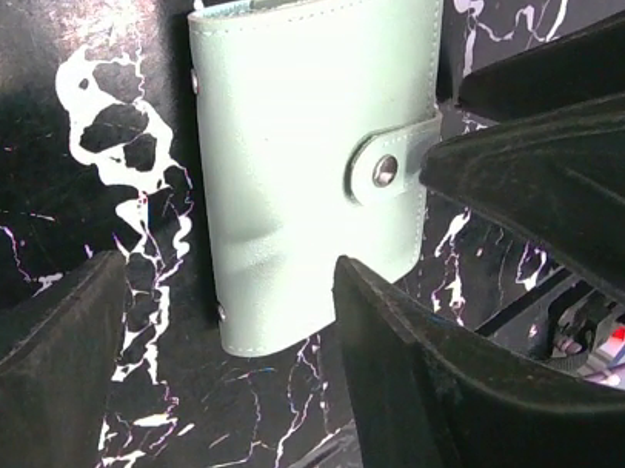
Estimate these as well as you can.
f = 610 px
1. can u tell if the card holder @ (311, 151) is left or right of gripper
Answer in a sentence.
It's right for the card holder @ (311, 151).
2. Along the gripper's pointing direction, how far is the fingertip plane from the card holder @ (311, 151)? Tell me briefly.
Roughly 2.9 cm.
